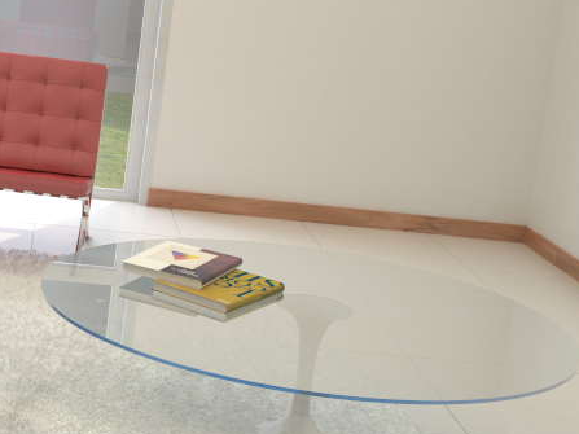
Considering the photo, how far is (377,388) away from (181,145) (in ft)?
11.0

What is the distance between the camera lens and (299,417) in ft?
11.2

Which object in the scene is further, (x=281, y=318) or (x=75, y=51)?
(x=75, y=51)

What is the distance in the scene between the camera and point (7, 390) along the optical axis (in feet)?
11.2

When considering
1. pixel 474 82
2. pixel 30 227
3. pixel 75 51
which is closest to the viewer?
pixel 30 227

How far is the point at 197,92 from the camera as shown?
233 inches

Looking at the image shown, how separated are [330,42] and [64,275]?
3.03 m

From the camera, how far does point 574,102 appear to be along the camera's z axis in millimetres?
5974

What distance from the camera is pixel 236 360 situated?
9.33ft

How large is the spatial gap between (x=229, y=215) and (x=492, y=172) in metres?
1.44

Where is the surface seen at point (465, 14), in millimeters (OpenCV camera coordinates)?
(924, -1064, 6089)

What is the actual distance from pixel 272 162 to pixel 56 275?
291cm

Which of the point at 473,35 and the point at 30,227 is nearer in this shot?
the point at 30,227

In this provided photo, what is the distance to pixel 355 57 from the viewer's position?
19.8 ft

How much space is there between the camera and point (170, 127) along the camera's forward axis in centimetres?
594

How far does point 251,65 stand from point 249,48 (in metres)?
0.09

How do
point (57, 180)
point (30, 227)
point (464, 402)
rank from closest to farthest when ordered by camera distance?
1. point (464, 402)
2. point (57, 180)
3. point (30, 227)

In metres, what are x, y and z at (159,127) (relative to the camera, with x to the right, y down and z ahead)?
(-0.67, -0.46, 5.93)

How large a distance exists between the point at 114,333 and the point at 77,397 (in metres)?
0.66

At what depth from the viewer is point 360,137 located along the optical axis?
20.2 ft

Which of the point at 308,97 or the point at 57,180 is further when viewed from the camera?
the point at 308,97

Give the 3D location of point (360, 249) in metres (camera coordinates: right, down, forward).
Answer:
(0.35, 0.15, 5.78)

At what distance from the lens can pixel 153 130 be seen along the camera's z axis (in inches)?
233
